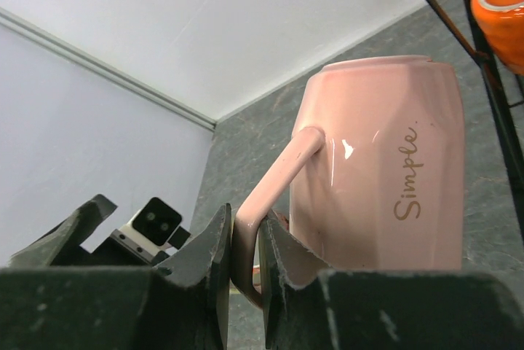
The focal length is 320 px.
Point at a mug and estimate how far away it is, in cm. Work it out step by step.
Location: (370, 160)
Endpoints: (250, 194), (463, 153)
Span in the image = √((463 - 250)² + (194 - 153)²) = 217 px
Real span ≈ 8.3 cm
Distance from the camera = focal length × real span / span in the image = 320 × 8.3 / 217 = 12.2 cm
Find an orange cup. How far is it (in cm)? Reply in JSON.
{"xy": [517, 22], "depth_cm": 24.7}
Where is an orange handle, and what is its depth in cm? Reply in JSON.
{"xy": [306, 144], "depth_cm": 12.8}
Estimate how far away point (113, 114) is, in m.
0.844
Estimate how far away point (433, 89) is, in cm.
11.8
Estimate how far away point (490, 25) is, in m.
0.267
